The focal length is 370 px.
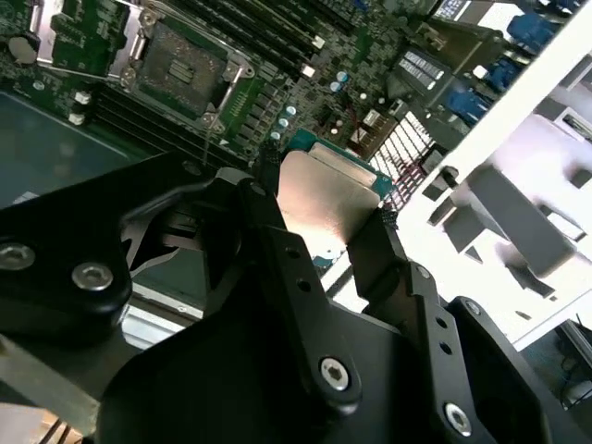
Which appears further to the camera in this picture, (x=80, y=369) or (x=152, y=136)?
(x=152, y=136)

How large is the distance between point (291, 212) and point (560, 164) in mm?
333

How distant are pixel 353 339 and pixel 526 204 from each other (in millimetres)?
280

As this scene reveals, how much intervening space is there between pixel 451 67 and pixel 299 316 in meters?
0.18

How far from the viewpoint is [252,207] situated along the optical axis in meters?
0.10

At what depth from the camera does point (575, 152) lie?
1.129ft

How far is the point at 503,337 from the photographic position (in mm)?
100

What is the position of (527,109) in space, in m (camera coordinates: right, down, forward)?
(0.104, -0.049, 0.162)

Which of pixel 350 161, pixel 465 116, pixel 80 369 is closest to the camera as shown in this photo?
pixel 80 369

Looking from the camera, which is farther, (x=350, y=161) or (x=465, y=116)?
(x=465, y=116)

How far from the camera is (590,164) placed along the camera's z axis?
0.35 meters

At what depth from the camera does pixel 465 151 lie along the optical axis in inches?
6.85

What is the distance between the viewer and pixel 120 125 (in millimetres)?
322

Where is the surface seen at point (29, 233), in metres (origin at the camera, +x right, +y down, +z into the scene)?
(-0.047, 0.002, 0.065)

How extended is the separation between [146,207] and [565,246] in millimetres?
268

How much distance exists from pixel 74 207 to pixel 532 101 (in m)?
0.18

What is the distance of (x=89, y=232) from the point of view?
71 mm

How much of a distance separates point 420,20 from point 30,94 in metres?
0.33

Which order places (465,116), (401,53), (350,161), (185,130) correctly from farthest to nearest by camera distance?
(185,130) > (401,53) > (465,116) > (350,161)

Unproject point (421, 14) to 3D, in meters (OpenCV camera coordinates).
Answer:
(0.095, -0.155, 0.273)

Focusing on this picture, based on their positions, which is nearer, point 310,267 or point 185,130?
point 310,267

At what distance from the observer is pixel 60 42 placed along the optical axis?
289 mm

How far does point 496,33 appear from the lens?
185 mm
